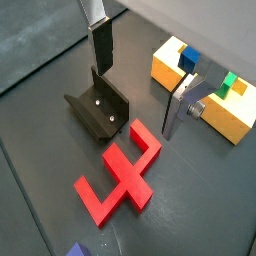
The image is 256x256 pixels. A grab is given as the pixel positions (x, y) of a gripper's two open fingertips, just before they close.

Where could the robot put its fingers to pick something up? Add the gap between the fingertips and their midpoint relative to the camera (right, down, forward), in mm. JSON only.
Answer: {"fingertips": [[105, 179], [151, 178]], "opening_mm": 87, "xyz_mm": [6, 73, 295]}

